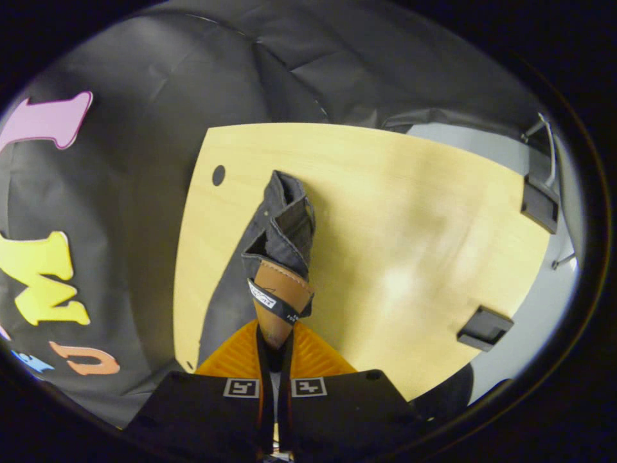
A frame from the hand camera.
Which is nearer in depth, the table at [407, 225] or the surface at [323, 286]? table at [407, 225]
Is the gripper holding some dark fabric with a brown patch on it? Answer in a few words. Yes, it is.
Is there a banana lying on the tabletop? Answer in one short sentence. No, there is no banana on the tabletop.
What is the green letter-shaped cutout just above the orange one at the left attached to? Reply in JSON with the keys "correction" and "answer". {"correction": "The large letter-shaped cutout above the orange one is yellow, not green.", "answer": "a black sheet-like covering"}
